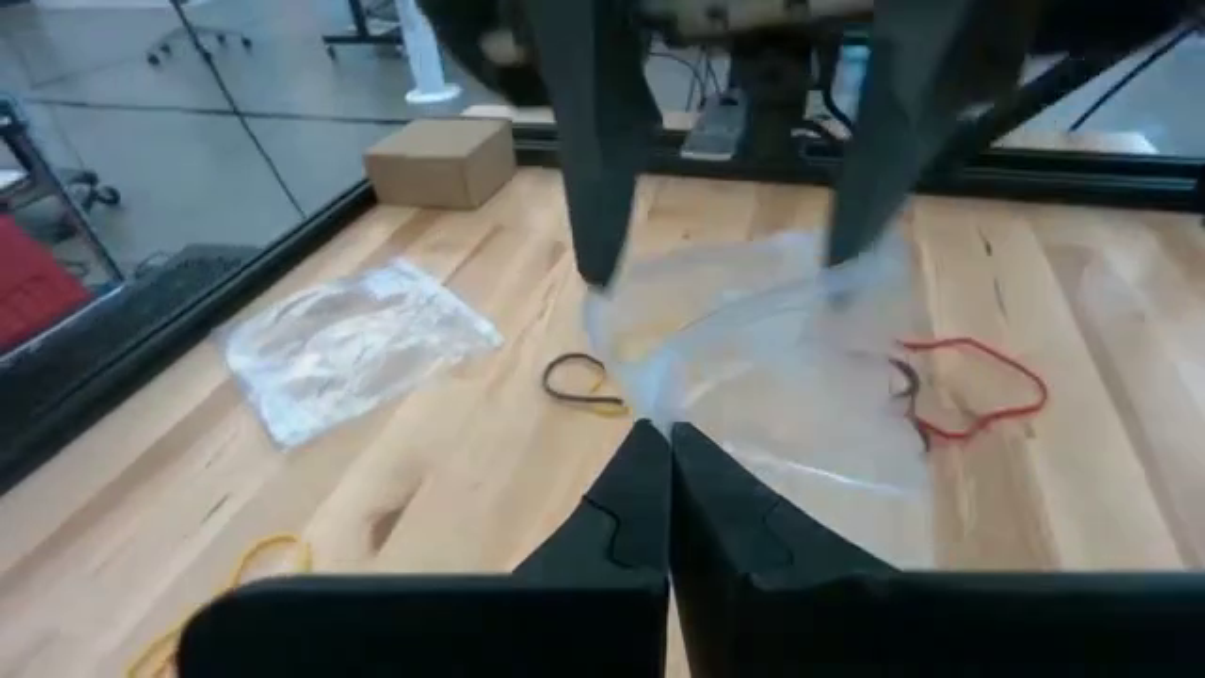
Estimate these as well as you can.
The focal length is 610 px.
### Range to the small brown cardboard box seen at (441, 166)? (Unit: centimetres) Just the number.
55.7

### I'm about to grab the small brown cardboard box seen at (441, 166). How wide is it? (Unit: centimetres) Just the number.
14.2

